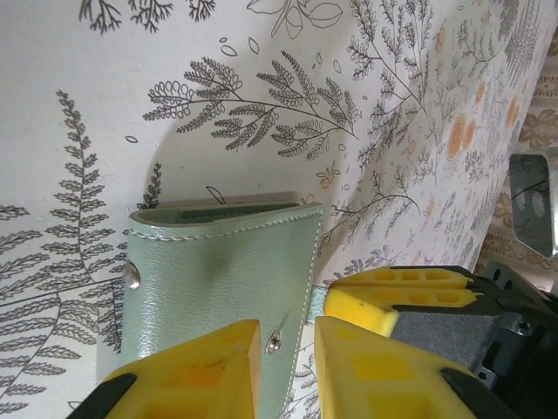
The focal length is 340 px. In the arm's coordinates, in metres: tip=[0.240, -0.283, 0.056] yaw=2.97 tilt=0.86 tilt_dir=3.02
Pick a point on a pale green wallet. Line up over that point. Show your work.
Pale green wallet: pixel (207, 268)
Spot straight below the gripper: (226, 296)
Gap right in the picture ≈ -0.006 m
Gap up in the picture ≈ 0.013 m
Picture right, in the arm's axes = (cos(yaw), sin(yaw)) = (cos(2.97), sin(2.97)) = (-0.985, 0.171)
Picture up, in the arm's axes = (-sin(yaw), cos(yaw)) = (-0.171, -0.985)
Move = gap right · picture right + gap up · picture up = -0.006 · (-0.985, 0.171) + 0.013 · (-0.171, -0.985) = (0.004, -0.014) m
Goal = tip + move = (0.240, -0.283) + (0.004, -0.014) = (0.244, -0.297) m
Distance to move = √(0.004² + (-0.014)²) = 0.015 m
Lined up before the move (within 0.02 m)? 0.015 < 0.02, so yes
